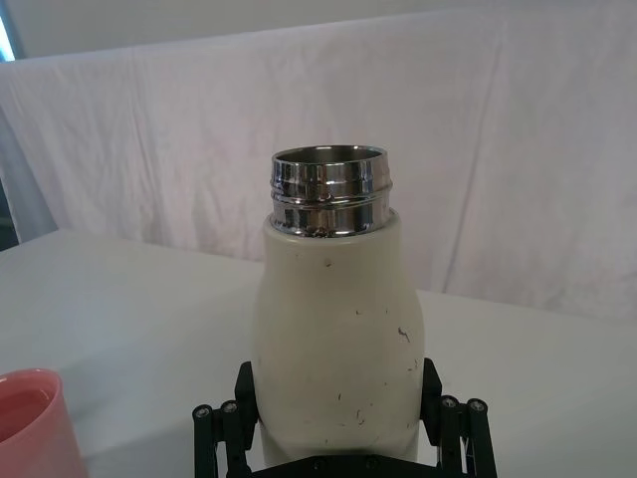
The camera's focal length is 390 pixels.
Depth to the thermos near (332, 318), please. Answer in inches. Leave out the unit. 5.1
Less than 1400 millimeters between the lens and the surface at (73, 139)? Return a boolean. true
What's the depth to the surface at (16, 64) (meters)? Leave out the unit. 0.727
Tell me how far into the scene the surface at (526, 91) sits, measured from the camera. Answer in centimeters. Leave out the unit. 39.9
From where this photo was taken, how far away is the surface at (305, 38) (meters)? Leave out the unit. 0.484
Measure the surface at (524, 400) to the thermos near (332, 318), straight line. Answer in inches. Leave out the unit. 10.3
